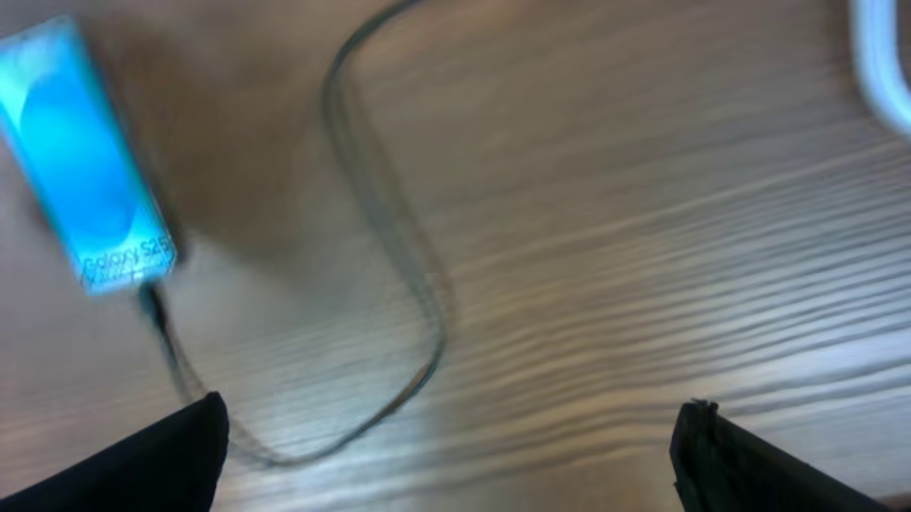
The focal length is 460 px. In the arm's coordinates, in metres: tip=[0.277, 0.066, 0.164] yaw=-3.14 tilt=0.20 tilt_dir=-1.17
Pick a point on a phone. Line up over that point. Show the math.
Phone: at (59, 120)
Where the gripper would land: (476, 241)
Offset right in the picture ≈ -0.242 m
Offset up in the picture ≈ 0.066 m
Picture right, in the arm's axes = (cos(yaw), sin(yaw)) = (cos(-3.14), sin(-3.14)) = (-1.000, -0.002)
Picture up, in the arm's axes = (-sin(yaw), cos(yaw)) = (0.002, -1.000)
Move = offset right × picture right + offset up × picture up = -0.242 × (-1.000, -0.002) + 0.066 × (0.002, -1.000) = (0.242, -0.066) m
Target = tip + move = (0.277, 0.066) + (0.242, -0.066) = (0.519, 0.000) m
Length of the move = √(0.242² + (-0.066)²) = 0.251 m
Lined up before the move (within 0.02 m)? 0.251 ≥ 0.02, so no
